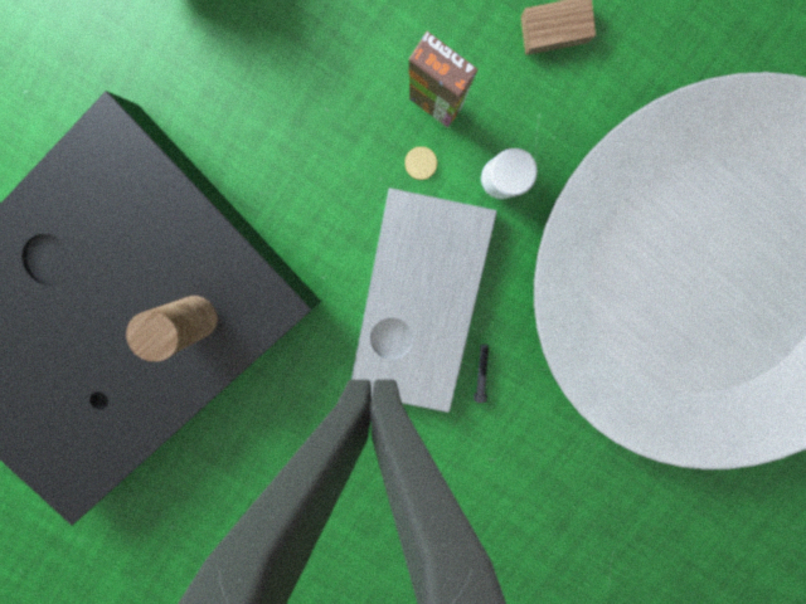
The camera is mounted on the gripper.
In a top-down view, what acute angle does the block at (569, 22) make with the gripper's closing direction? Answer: 10°
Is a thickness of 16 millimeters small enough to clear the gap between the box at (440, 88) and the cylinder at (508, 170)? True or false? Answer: true
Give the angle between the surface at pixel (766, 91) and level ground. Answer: 35°
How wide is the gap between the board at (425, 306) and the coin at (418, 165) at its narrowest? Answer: 10 millimeters
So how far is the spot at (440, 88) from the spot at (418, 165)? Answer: 69 millimeters
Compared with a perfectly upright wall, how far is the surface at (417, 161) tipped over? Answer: 90°
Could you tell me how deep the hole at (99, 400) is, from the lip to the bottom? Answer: 7 millimeters
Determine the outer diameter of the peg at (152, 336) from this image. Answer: 25 millimeters
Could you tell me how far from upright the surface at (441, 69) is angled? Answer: 90°
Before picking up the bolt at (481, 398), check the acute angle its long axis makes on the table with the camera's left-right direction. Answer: 87°
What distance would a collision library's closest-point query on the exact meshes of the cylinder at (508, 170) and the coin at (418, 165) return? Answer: 29 millimeters
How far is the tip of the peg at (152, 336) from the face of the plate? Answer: 48 millimeters
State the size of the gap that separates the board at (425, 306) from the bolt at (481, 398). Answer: 11 millimeters
